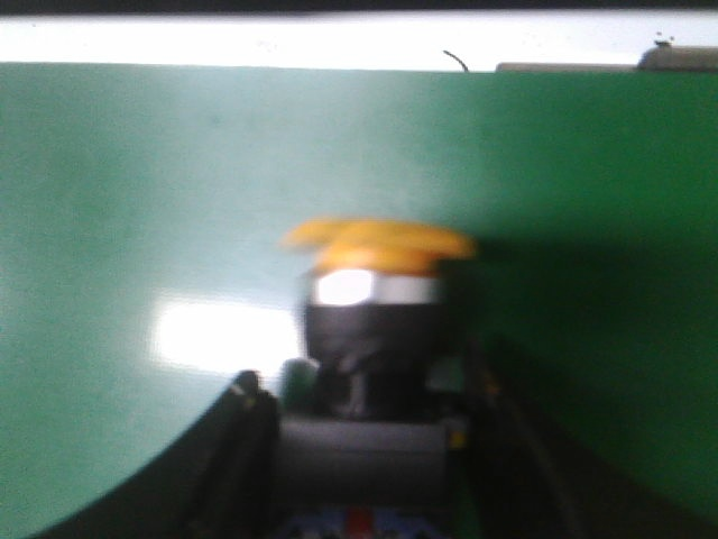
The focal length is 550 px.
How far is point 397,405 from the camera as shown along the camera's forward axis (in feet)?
0.32

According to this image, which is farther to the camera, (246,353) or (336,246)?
(246,353)

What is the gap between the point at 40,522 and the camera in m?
0.14

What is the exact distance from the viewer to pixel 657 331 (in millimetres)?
122

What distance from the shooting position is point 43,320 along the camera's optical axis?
14.2 cm

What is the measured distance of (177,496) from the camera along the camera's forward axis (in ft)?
0.23

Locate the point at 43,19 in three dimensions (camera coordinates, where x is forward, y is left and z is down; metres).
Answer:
(0.158, 0.089, -0.067)

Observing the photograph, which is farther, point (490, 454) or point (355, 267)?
point (355, 267)

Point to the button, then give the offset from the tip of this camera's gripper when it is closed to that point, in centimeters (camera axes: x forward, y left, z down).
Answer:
[376, 303], offset (-1.8, -0.1, -2.3)

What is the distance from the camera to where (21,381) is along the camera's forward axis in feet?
0.46

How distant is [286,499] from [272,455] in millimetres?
15

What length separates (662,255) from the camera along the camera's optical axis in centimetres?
12.3

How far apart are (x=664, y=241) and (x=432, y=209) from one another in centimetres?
5.1

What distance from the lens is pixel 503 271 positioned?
0.416ft

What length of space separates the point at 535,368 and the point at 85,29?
0.15 meters

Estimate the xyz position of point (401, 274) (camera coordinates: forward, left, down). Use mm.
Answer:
(101, -8, 3)
